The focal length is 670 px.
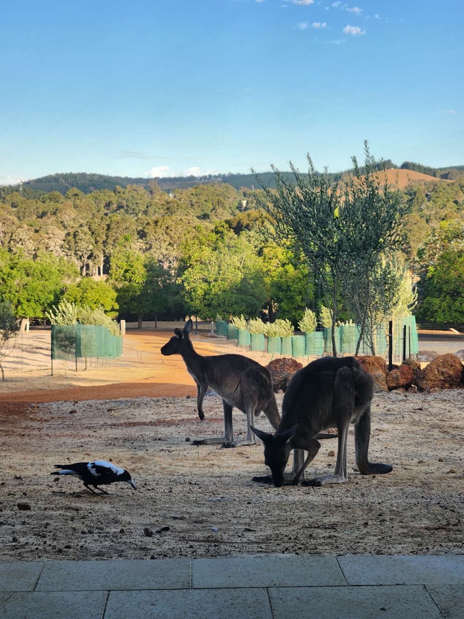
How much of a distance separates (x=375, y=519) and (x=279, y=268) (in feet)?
197

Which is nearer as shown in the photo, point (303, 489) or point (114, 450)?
point (303, 489)

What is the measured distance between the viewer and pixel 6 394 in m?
24.6

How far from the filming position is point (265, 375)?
37.4 ft

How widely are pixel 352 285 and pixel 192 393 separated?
9847mm

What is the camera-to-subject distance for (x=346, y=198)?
26.5 m

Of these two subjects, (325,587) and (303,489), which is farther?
(303,489)

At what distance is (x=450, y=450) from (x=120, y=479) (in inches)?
240

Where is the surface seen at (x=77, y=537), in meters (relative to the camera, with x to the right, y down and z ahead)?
(-1.41, 2.08, 6.14)

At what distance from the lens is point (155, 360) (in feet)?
133

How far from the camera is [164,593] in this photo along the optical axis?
15.0 ft

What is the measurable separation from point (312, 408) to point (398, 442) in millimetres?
4411

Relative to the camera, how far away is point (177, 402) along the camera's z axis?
17.8 m

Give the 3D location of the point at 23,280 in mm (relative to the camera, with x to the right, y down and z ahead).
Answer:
(-19502, -2755, 63031)

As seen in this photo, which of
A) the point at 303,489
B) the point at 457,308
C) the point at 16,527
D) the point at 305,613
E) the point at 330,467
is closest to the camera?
the point at 305,613

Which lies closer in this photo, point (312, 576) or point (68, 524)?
point (312, 576)

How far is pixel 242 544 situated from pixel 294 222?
72.4ft

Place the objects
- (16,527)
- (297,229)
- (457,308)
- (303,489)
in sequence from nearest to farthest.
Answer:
1. (16,527)
2. (303,489)
3. (297,229)
4. (457,308)

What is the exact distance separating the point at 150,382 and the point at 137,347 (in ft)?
80.4

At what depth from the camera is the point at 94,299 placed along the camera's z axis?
216ft

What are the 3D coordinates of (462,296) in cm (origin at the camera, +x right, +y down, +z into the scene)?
(1878, -105, 5481)

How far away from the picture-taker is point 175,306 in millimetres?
76312

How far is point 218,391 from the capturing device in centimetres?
1165
